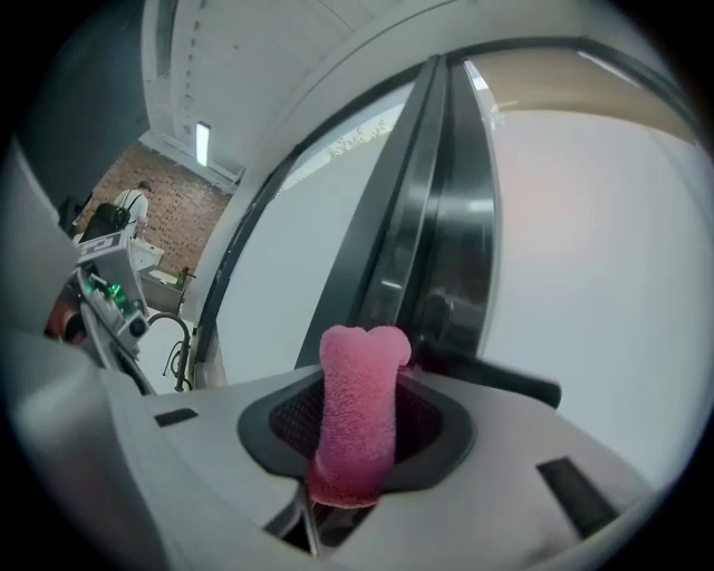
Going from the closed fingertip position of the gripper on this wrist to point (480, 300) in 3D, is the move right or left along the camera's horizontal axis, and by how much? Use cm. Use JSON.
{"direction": "right", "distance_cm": 12.4}

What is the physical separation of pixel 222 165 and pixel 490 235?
3753 mm

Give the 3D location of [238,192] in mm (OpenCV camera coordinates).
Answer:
(-1630, -1210, 1855)

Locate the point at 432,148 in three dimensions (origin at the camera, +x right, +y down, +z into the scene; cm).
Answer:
(11.3, -20.0, 20.4)

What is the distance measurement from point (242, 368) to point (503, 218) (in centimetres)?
85.9

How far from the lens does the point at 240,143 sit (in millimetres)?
1588

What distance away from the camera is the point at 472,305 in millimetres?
142

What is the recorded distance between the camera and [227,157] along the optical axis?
1921 mm

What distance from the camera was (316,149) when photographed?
1158 millimetres

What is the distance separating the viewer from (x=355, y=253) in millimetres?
203

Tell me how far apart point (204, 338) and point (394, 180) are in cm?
187.0

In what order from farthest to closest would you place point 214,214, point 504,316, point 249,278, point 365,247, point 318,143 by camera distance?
1. point 214,214
2. point 318,143
3. point 249,278
4. point 365,247
5. point 504,316

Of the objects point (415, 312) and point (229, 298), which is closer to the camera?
point (415, 312)

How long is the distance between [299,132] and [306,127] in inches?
4.41

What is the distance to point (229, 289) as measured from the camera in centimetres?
116.6

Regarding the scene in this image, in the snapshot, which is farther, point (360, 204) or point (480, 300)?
point (360, 204)

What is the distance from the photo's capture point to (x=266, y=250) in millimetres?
825

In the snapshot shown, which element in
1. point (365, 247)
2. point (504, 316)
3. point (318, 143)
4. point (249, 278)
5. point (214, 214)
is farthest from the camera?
point (214, 214)

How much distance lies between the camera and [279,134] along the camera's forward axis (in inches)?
54.22

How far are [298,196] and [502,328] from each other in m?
0.970

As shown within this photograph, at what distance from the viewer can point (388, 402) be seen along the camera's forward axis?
80 millimetres

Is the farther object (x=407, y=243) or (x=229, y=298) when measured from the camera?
(x=229, y=298)

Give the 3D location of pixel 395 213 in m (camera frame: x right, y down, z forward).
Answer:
(0.048, -0.086, 0.203)

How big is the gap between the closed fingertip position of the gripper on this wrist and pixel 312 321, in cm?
11.2

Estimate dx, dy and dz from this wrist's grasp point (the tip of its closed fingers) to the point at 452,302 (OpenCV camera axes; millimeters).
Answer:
(101, -31, 48)

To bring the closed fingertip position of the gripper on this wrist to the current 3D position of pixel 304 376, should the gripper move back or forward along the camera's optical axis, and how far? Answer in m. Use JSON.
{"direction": "back", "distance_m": 0.023}

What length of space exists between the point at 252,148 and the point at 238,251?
1555 mm
